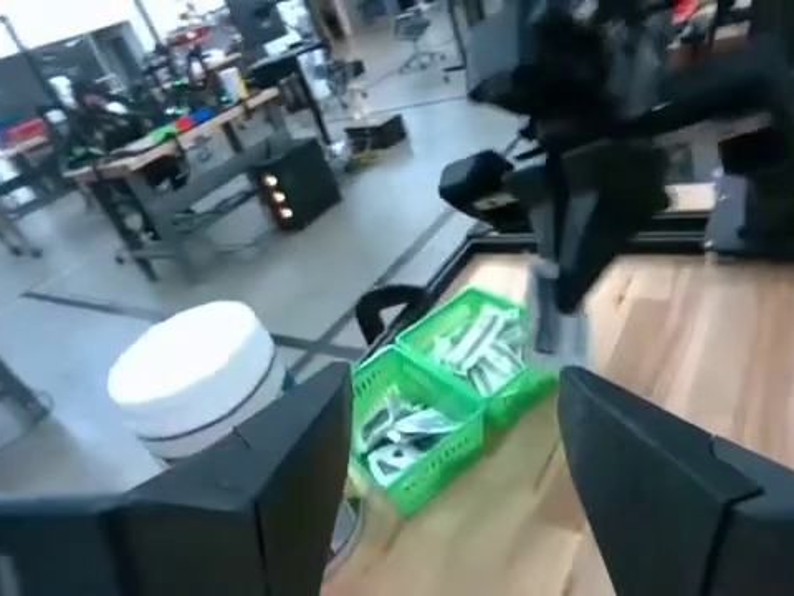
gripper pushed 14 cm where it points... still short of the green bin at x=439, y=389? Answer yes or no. Yes.
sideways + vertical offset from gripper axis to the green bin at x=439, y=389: 0.9 cm right; 19.2 cm down.
